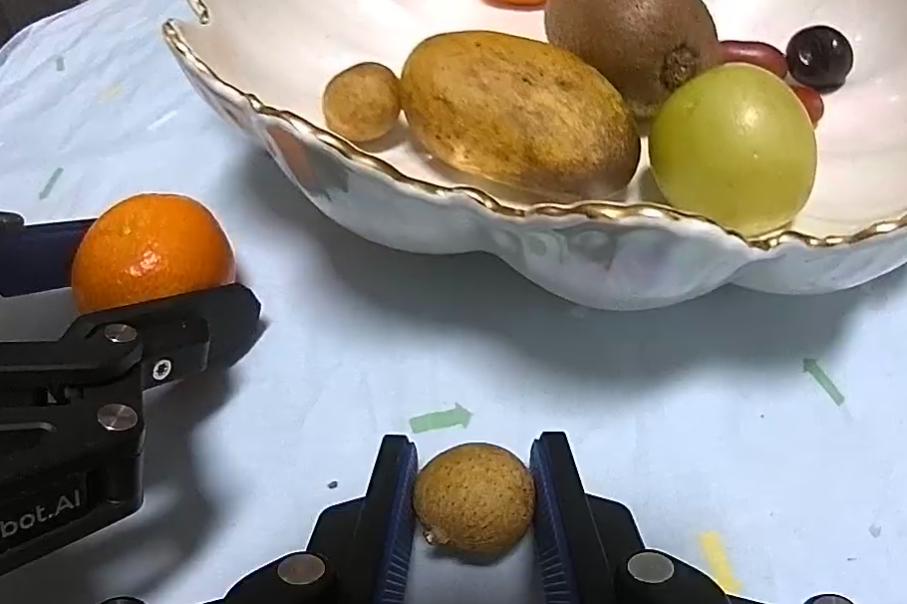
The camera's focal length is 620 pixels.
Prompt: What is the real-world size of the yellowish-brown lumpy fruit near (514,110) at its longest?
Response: Approx. 7.0 centimetres

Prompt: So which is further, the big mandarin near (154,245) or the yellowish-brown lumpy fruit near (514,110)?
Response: The yellowish-brown lumpy fruit

